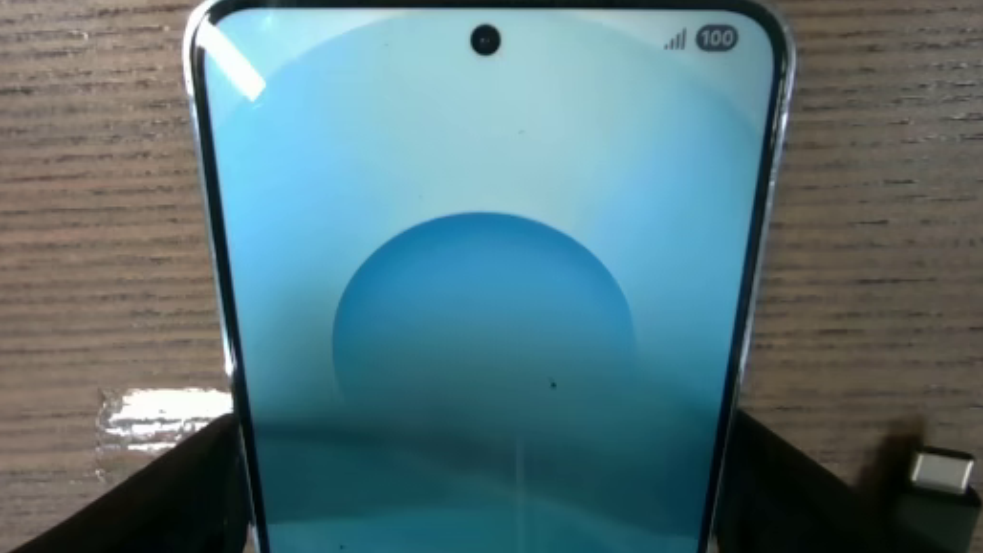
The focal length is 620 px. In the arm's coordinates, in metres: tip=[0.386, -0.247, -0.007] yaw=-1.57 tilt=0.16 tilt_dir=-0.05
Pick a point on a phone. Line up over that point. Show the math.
Phone: at (490, 150)
Spot straight below the gripper: (474, 447)
Gap right in the image ≈ 0.001 m
Gap up in the image ≈ 0.047 m
Image right, in the arm's axes = (cos(yaw), sin(yaw)) = (cos(-1.57), sin(-1.57)) = (0.001, -1.000)
Image up, in the arm's axes = (-sin(yaw), cos(yaw)) = (1.000, 0.001)
Move = gap right × image right + gap up × image up = 0.001 × (0.001, -1.000) + 0.047 × (1.000, 0.001) = (0.047, -0.001) m
Goal = tip + move = (0.386, -0.247) + (0.047, -0.001) = (0.433, -0.248) m
Distance to move = √(0.047² + (-0.001)²) = 0.047 m
Lined up before moving (within 0.02 m)? 0.047 ≥ 0.02, so no
